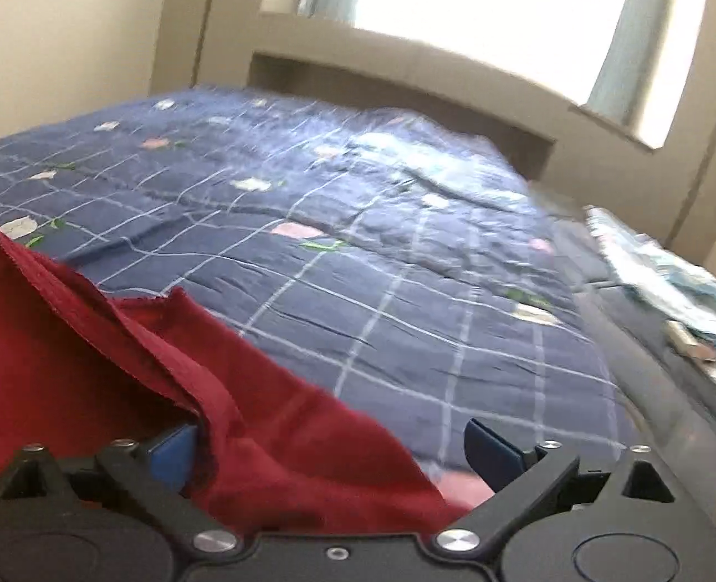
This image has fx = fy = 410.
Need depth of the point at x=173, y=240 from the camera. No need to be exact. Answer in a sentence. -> I'd say 0.35 metres.
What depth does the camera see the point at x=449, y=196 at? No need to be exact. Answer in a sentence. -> That's 0.64 metres.
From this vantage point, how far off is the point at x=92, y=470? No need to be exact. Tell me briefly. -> Roughly 0.07 metres from the viewpoint.
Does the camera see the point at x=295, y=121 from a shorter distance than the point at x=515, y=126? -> yes
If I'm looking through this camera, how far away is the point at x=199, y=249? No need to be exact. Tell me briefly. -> 0.34 metres or so.
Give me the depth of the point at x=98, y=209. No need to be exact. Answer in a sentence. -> The point at x=98, y=209 sits about 0.37 metres away.
